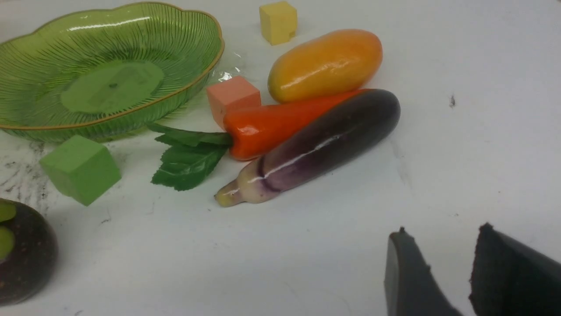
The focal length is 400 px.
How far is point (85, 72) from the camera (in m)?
0.458
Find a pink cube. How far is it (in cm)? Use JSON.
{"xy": [234, 95], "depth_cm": 34.3}
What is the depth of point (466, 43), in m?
0.453
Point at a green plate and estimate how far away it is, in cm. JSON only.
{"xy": [110, 66], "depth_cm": 46.5}
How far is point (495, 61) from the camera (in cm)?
42.1
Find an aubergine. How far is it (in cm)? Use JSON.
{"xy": [359, 122], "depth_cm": 30.3}
